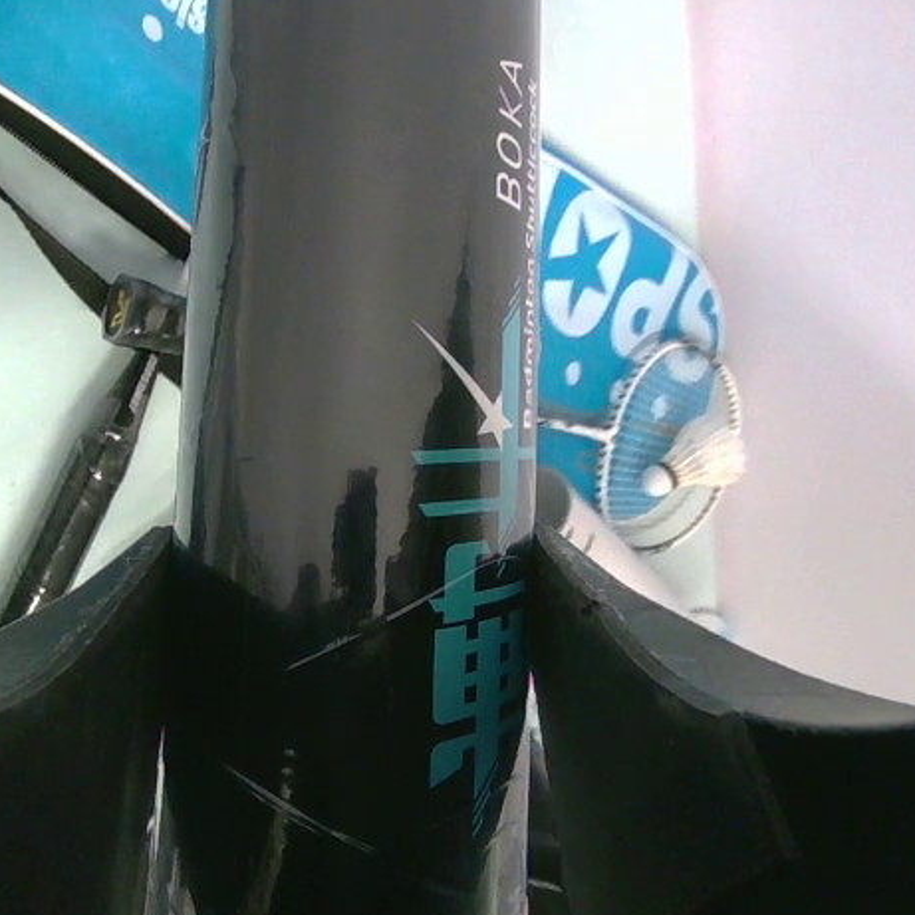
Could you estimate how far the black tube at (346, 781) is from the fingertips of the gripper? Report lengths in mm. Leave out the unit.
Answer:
47
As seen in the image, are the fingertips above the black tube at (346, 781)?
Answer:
yes
